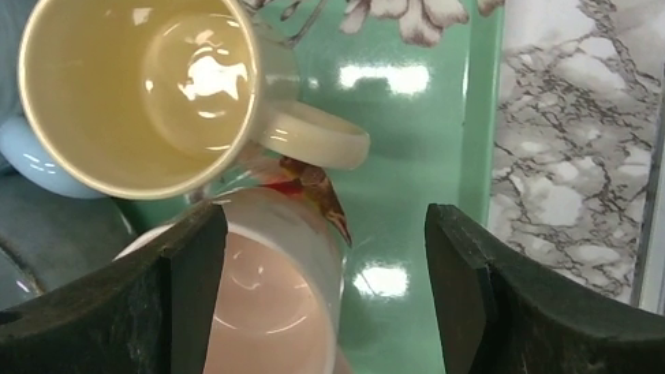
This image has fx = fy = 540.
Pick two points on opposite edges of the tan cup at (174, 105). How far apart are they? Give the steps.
Real size ≈ 7.7 cm
Opposite edges: (93, 187), (258, 22)
Apparent size = √((258 − 93)² + (187 − 22)²) = 233 px
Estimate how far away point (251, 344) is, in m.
0.26
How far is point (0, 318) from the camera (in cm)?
7.5
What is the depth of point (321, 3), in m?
0.26
